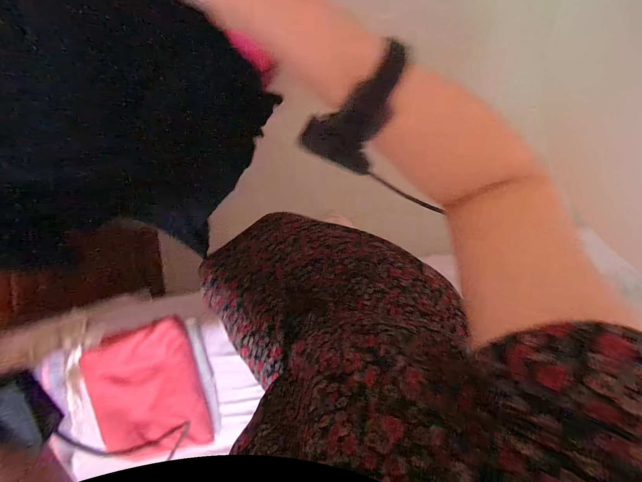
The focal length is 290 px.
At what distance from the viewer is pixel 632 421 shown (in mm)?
117

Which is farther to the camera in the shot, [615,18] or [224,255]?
[615,18]

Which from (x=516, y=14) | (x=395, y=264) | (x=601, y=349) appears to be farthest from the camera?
(x=516, y=14)

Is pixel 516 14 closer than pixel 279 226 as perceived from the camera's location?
No

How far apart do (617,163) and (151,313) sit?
1.702m

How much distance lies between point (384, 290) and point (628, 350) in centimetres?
35.7

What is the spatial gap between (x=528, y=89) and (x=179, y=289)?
1.598 m

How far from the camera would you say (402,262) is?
544mm

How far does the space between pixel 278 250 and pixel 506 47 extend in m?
1.542

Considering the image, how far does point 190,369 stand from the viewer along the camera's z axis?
64.7cm

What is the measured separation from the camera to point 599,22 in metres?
0.815

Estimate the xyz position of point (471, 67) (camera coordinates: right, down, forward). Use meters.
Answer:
(0.754, -0.864, 1.454)

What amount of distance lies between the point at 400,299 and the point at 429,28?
1537 millimetres

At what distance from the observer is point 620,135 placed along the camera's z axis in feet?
2.655

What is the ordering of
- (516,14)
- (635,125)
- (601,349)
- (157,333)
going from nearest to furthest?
(601,349), (157,333), (635,125), (516,14)

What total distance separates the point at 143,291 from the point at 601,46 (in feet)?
5.660

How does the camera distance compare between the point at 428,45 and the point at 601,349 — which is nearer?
the point at 601,349

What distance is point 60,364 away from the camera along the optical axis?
711 mm

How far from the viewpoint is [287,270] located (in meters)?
0.631

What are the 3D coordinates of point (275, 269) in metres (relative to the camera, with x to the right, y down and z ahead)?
(-0.100, 0.064, 0.641)

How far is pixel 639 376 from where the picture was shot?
0.415ft

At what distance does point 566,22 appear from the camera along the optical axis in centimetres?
88.0

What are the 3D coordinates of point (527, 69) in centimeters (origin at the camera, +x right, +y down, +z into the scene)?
(70.2, -58.1, 98.6)
